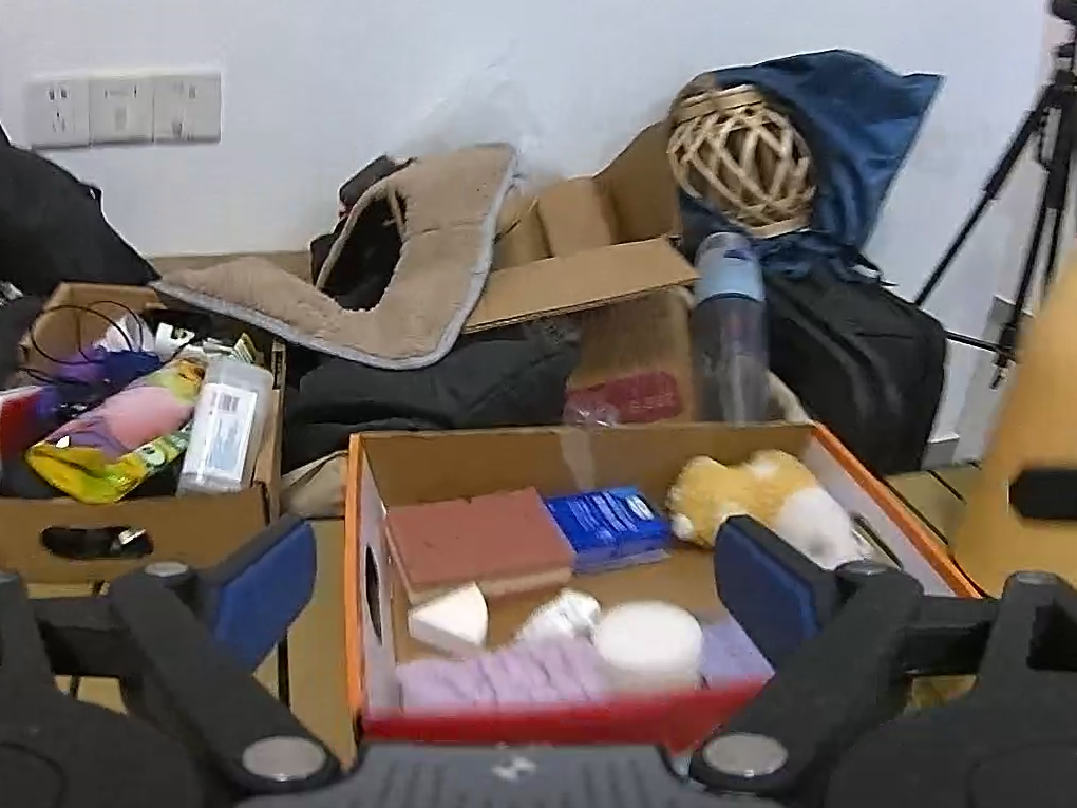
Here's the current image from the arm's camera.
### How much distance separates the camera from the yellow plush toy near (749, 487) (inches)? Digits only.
19.5

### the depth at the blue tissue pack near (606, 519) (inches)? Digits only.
19.4

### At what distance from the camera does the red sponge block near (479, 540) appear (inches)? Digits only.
18.0

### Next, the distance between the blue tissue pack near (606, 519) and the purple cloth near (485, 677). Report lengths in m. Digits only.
0.168

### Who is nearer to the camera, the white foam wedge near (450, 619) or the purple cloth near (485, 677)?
purple cloth

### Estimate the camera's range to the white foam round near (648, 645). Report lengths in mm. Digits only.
375

